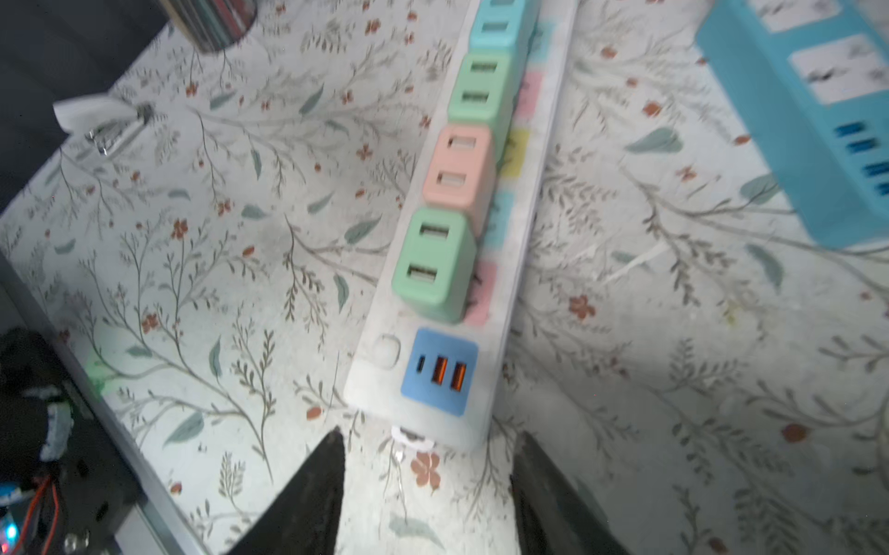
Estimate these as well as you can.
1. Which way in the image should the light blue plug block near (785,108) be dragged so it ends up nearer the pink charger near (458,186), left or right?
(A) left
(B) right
A
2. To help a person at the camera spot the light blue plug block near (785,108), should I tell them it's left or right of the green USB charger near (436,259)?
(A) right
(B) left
A
